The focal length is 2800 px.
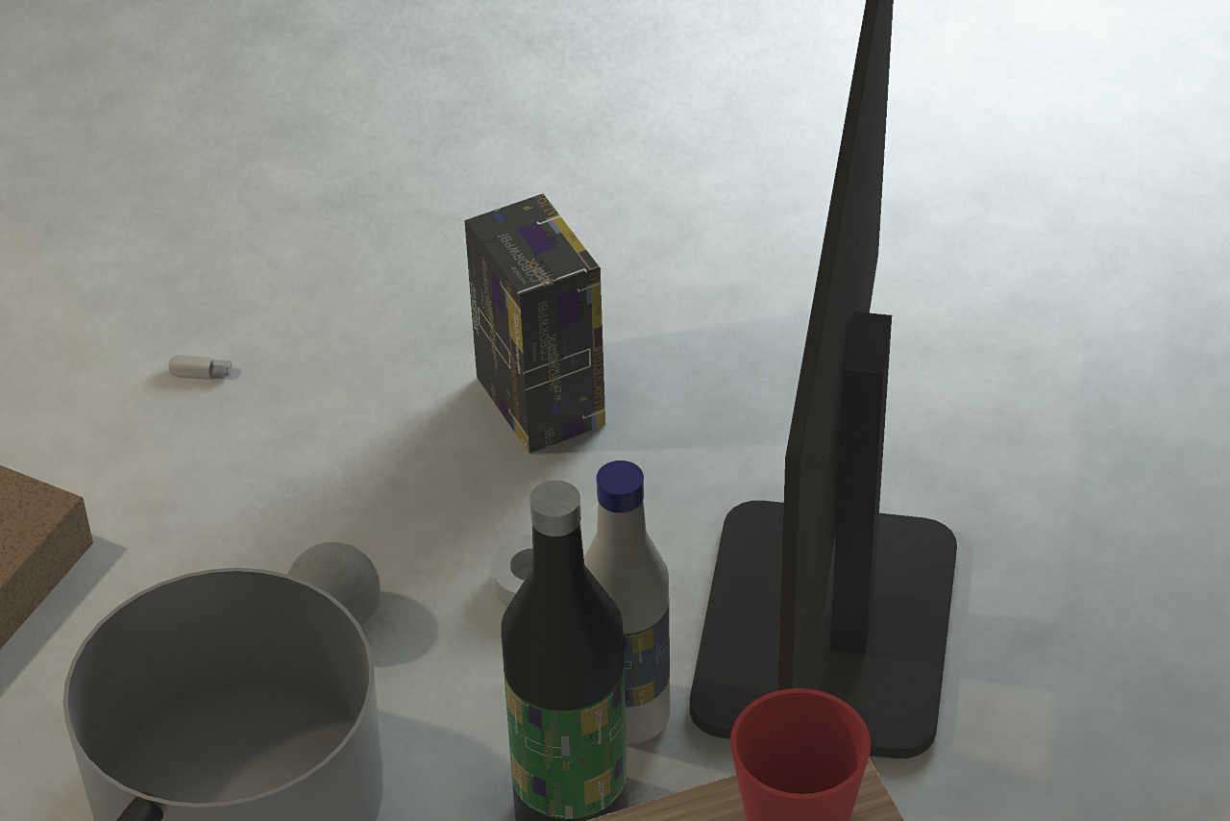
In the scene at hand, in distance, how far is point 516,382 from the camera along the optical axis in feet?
6.80

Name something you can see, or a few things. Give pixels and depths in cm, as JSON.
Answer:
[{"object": "bottle", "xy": [634, 595], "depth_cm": 180.8}, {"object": "cup", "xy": [799, 757], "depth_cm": 154.0}]

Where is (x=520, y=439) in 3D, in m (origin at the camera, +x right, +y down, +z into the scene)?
(-0.072, 0.022, 2.116)

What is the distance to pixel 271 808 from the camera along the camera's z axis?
1.75m

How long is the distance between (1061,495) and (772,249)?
0.34 metres

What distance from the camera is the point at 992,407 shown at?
6.998 ft

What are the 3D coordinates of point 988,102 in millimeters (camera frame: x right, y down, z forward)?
(320, -264, 2397)

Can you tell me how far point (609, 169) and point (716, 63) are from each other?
0.556 ft

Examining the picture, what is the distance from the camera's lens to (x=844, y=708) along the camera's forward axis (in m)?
1.50

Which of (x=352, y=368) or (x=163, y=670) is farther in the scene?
(x=352, y=368)

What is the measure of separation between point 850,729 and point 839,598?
40.9cm

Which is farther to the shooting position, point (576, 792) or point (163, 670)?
point (163, 670)

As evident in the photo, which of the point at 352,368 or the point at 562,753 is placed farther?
the point at 352,368

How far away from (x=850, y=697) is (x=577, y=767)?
23.6 centimetres

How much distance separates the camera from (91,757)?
186.4cm

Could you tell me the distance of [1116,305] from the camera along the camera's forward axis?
7.256 feet

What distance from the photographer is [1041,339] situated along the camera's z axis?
2.19 m

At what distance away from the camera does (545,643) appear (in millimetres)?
1707
